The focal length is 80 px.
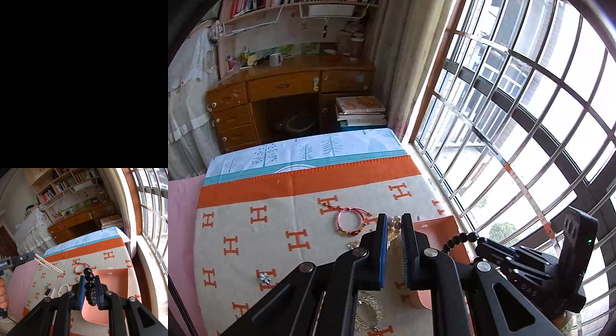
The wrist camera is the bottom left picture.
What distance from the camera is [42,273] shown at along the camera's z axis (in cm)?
49.0

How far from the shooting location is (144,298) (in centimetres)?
52.2

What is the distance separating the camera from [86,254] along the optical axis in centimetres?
42.7

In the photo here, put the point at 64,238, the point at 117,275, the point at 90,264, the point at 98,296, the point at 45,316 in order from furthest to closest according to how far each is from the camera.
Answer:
the point at 64,238 → the point at 90,264 → the point at 117,275 → the point at 98,296 → the point at 45,316

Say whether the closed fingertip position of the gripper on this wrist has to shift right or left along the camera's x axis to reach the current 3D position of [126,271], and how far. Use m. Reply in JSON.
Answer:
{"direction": "right", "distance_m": 0.127}

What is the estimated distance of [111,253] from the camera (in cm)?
35.4

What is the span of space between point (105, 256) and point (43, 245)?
4.825ft

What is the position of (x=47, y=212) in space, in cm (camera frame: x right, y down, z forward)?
(-75.2, -81.0, 133.9)

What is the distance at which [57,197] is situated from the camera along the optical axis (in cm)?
118.3

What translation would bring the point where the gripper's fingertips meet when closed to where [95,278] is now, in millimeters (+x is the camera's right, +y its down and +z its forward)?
(7, -6, -15)

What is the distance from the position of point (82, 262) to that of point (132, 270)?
0.788 ft

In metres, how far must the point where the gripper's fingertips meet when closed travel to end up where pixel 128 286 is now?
0.133

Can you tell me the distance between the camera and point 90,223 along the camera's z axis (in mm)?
1310

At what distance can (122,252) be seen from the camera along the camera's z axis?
32.8 centimetres

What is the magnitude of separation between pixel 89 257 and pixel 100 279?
14.8cm

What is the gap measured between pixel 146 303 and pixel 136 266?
493mm

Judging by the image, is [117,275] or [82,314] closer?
[82,314]

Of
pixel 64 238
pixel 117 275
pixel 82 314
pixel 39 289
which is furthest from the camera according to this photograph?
pixel 64 238

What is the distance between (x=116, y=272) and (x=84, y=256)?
20.8 centimetres

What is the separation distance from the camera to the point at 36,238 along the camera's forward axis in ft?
4.560

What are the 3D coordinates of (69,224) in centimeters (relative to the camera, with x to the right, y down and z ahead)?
(-23.7, -44.6, 121.8)

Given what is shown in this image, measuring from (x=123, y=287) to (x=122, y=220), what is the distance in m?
0.801

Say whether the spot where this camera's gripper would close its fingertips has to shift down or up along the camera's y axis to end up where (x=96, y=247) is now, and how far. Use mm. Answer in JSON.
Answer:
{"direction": "up", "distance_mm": 69}

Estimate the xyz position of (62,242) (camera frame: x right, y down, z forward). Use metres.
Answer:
(-0.417, -0.194, 1.488)

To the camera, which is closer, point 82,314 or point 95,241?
point 82,314

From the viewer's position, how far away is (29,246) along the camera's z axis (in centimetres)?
154.7
